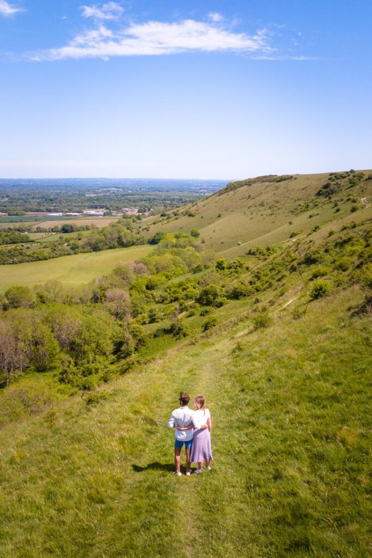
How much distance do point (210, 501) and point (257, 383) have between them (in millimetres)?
6182

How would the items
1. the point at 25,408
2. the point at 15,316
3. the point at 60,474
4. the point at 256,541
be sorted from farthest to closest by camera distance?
the point at 15,316 → the point at 25,408 → the point at 60,474 → the point at 256,541

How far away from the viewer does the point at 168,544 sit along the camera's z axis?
5.88m

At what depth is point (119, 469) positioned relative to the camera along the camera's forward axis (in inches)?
326

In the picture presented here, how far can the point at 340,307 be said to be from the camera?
17.3 meters

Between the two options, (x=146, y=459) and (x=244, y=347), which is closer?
(x=146, y=459)

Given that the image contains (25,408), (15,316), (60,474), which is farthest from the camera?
(15,316)

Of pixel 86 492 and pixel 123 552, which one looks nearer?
pixel 123 552

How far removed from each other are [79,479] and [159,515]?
289 cm

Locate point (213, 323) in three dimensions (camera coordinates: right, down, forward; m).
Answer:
(3.50, 5.70, 37.50)

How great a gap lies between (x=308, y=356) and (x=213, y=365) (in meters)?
6.91

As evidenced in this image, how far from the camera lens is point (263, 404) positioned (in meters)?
10.6

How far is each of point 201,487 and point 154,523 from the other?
55.0 inches

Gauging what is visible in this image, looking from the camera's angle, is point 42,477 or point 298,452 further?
point 42,477

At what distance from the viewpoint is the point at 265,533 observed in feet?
19.1

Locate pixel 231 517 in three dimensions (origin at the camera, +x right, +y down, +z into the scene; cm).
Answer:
(98, 516, 632)

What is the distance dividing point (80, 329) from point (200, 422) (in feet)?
148

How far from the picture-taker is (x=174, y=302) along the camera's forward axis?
64.9 meters

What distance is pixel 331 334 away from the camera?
13820mm

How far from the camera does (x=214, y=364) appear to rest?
1823cm

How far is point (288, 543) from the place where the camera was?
17.8 feet

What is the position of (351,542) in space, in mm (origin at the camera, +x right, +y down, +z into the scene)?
(2908, 4625, 5125)

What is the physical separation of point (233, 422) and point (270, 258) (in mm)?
54668
